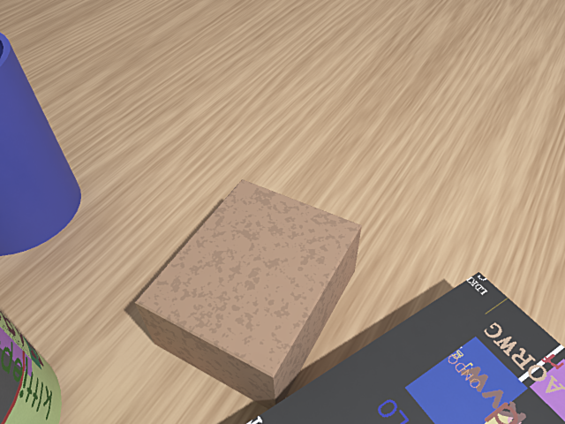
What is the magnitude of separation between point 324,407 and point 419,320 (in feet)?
0.184

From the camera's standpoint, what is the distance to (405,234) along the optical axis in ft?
0.869

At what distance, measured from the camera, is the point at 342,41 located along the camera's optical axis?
1.349ft

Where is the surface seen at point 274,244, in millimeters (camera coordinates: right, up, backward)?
(-4, -15, -213)

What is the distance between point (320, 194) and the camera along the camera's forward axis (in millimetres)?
287

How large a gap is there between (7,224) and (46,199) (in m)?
0.023

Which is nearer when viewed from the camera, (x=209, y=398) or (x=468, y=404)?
(x=468, y=404)

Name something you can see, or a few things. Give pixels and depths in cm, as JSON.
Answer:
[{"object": "box", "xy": [252, 291], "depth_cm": 19.7}]

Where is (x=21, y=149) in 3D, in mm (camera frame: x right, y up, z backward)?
(-128, 31, -231)

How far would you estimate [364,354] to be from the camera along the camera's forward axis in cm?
19.2

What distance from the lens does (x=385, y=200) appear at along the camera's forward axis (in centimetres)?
28.3

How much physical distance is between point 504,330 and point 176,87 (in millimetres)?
287

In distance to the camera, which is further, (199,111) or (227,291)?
(199,111)

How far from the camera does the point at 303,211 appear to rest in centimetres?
22.6

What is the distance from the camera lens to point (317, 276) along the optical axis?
201mm

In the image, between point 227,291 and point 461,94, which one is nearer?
point 227,291

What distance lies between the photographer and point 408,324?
0.200m

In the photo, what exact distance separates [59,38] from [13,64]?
23.6cm
